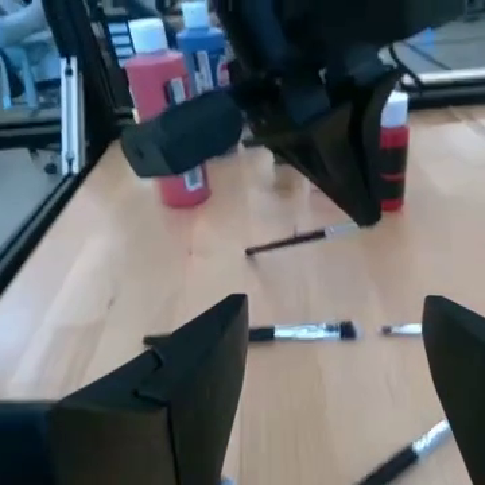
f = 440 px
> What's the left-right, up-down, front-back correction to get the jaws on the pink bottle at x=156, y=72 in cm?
Left: 13 centimetres; up: 6 centimetres; forward: 29 centimetres.
